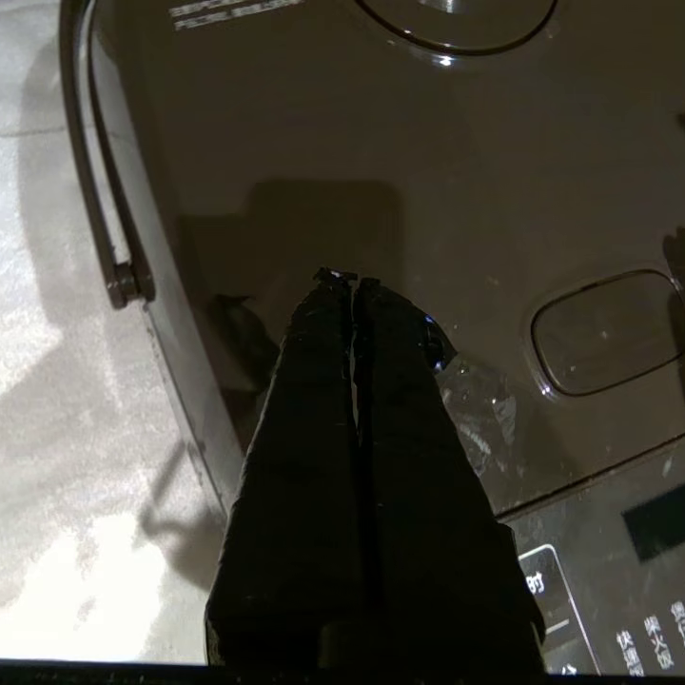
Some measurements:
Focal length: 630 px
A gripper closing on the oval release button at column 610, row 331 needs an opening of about three centimetres.
